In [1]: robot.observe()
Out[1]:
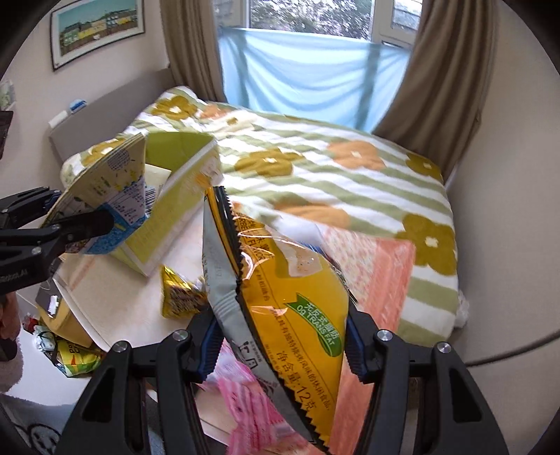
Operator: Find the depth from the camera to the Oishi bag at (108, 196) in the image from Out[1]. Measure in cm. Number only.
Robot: 12.4
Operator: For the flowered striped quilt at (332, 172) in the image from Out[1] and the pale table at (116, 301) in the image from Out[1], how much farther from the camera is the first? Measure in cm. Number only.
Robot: 52.8
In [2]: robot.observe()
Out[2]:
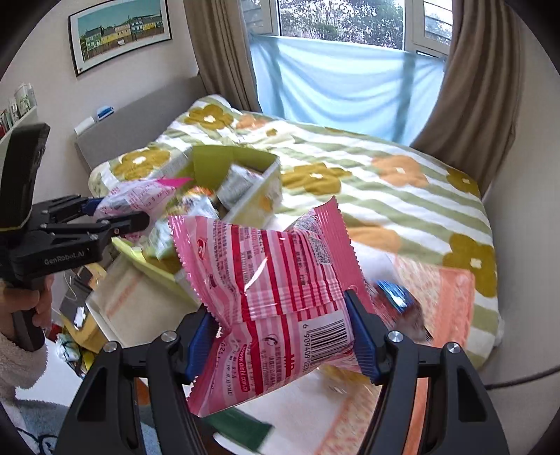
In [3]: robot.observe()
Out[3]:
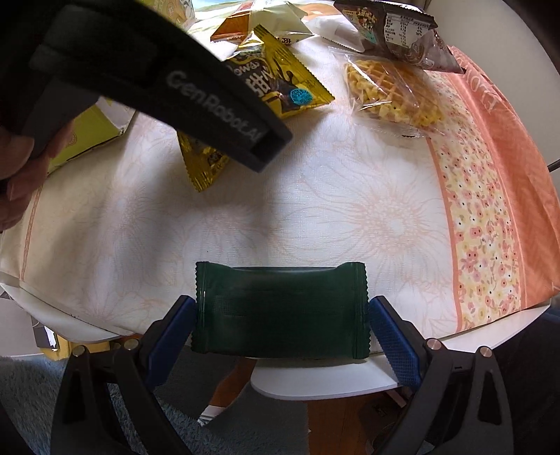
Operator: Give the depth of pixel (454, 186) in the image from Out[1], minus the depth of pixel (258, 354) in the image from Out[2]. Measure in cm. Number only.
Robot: 82.8
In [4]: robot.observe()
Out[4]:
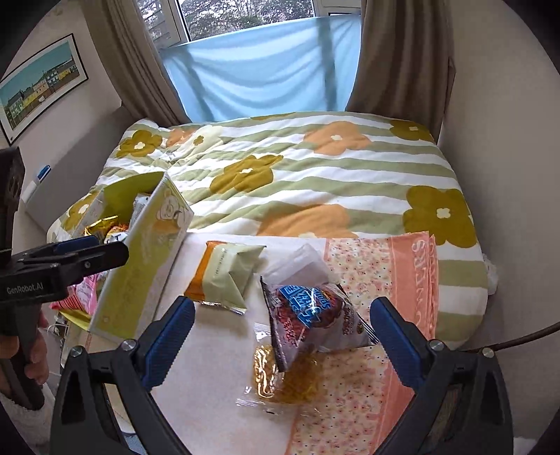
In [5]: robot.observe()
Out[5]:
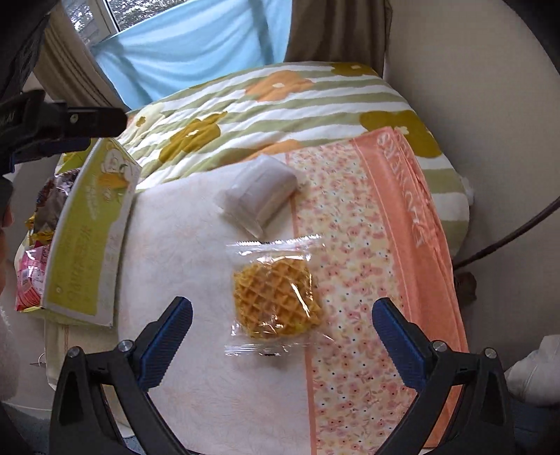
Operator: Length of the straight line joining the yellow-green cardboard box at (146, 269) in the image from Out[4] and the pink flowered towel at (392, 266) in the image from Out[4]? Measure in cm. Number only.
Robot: 38.8
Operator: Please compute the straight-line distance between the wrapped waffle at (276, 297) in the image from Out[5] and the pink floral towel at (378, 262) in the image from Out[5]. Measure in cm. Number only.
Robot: 11.5
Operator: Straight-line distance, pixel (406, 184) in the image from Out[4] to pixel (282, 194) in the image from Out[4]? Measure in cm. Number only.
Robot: 42.8
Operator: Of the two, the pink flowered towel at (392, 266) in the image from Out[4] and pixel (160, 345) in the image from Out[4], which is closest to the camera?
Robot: pixel (160, 345) in the image from Out[4]
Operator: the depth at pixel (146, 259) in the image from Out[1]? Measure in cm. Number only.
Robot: 31.7
